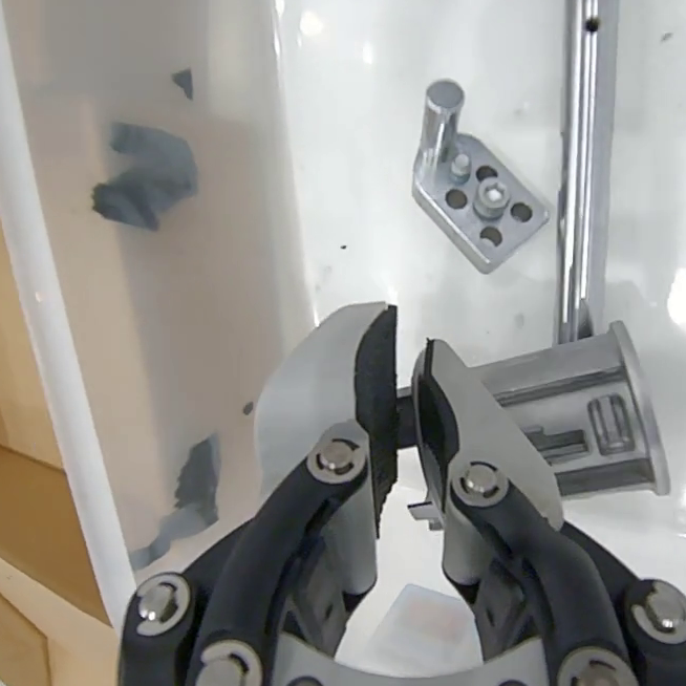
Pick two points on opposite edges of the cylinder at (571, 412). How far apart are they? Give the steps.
Actual span ≈ 3.8 cm
Edge pixels: (551, 347), (597, 492)
Apparent span = √((597 - 551)² + (492 - 347)²) = 152 px
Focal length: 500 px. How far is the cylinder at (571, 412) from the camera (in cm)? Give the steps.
Distance = focal length × actual span / apparent span = 500 × 3.8 / 152 = 12.5 cm
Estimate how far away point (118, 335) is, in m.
0.146
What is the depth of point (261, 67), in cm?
17.7
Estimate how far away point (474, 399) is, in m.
0.110
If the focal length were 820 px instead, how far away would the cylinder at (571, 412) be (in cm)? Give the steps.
Distance = focal length × actual span / apparent span = 820 × 3.8 / 152 = 20.5 cm
